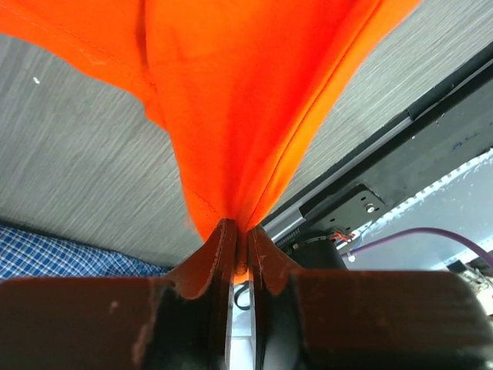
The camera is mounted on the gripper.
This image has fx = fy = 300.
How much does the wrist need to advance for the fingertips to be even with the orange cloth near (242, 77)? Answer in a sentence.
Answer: For the fingertips to be even with the orange cloth near (242, 77), the arm must advance 7 centimetres.
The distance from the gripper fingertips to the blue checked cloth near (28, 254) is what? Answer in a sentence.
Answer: Right now, the blue checked cloth near (28, 254) is 16 centimetres from the gripper tips.
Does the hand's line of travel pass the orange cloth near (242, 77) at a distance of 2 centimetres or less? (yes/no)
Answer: no
